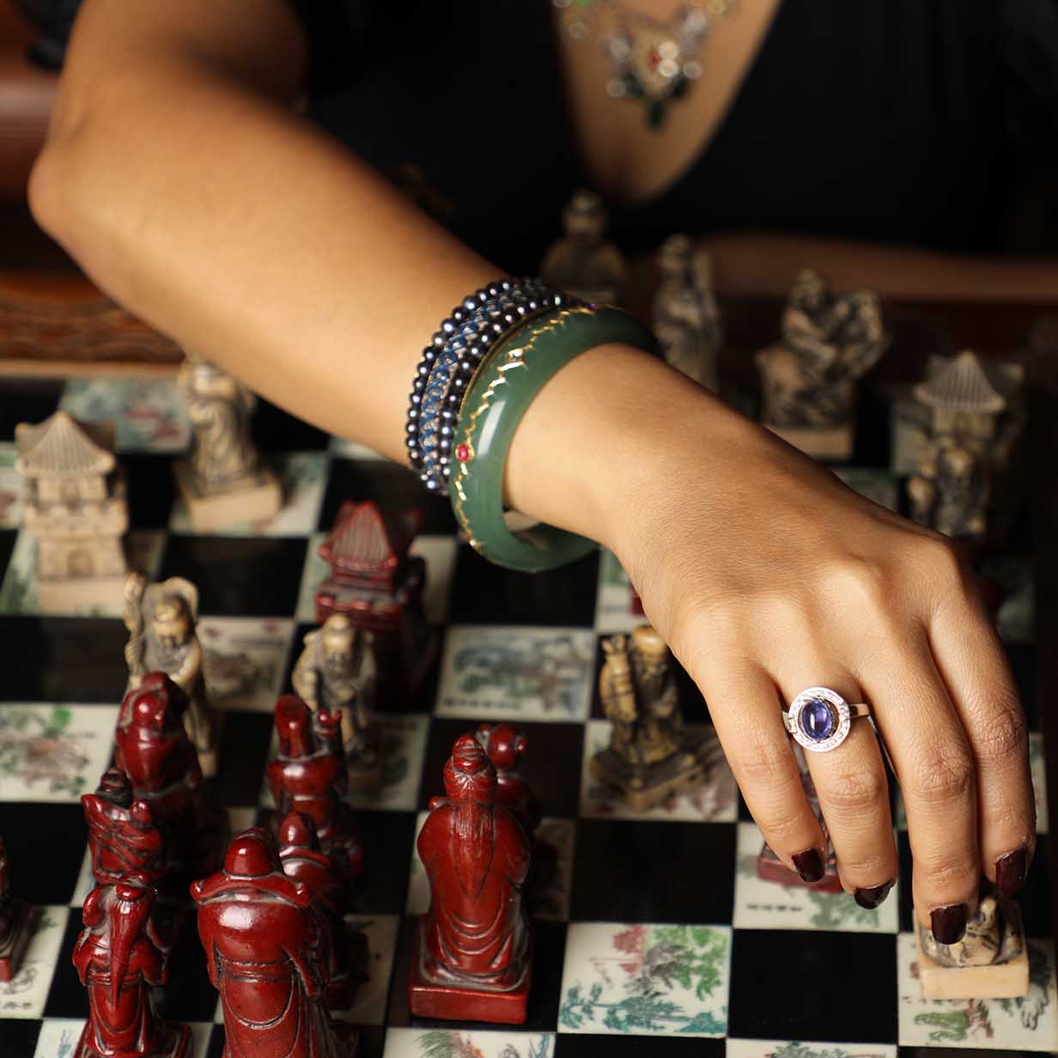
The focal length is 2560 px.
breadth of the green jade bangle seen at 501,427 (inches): 2.7
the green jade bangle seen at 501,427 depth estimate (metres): 0.660
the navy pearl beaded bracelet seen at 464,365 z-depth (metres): 0.668
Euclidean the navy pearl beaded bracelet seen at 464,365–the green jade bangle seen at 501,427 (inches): 0.8
